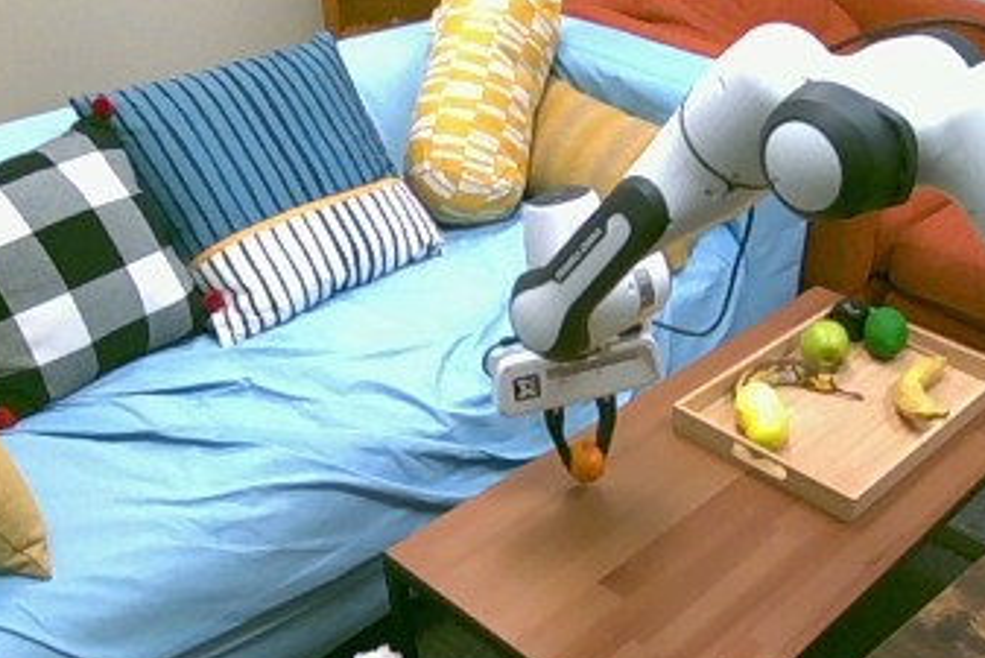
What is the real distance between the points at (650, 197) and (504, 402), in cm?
39.1
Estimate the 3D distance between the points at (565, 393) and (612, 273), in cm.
30.1
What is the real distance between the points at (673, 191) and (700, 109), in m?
0.07
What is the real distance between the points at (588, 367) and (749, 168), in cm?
41.7
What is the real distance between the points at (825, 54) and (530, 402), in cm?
56.3
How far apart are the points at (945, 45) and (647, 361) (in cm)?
56.3
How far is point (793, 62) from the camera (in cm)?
92.2
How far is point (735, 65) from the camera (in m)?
0.95
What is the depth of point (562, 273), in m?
1.11
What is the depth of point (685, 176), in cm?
101.3
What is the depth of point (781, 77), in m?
0.92
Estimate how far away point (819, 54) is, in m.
0.93
